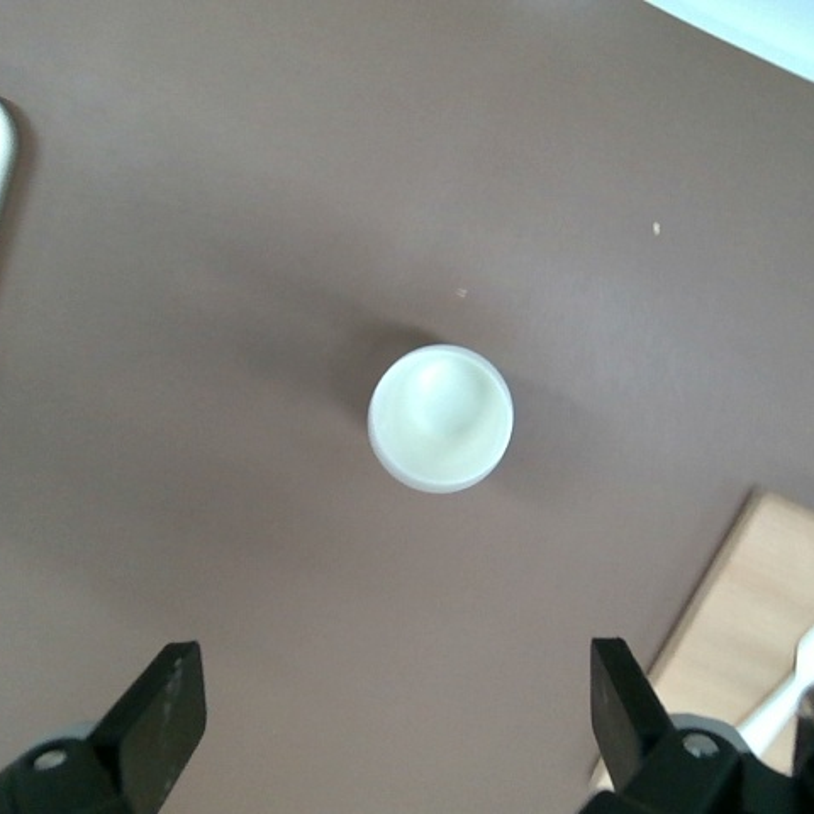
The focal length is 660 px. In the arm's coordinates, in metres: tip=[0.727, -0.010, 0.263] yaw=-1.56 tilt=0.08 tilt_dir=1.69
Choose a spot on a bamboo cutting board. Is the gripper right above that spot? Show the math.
Bamboo cutting board: pixel (787, 563)
Where the gripper would land: (452, 449)
Gap right in the image ~ 0.216 m
Gap up in the image ~ -0.074 m
Image right, in the arm's axes = (cos(yaw), sin(yaw)) = (cos(-1.56), sin(-1.56)) = (0.011, -1.000)
Image up, in the arm's axes = (-sin(yaw), cos(yaw)) = (1.000, 0.011)
Move = gap right * image right + gap up * image up = 0.216 * (0.011, -1.000) + (-0.074) * (1.000, 0.011) = (-0.072, -0.217) m
Target = tip + move = (0.727, -0.010) + (-0.072, -0.217) = (0.655, -0.227) m
Length of the move = sqrt((-0.072)**2 + (-0.217)**2) = 0.229 m
Lined up (within 0.02 m)? 0.229 >= 0.02, so no
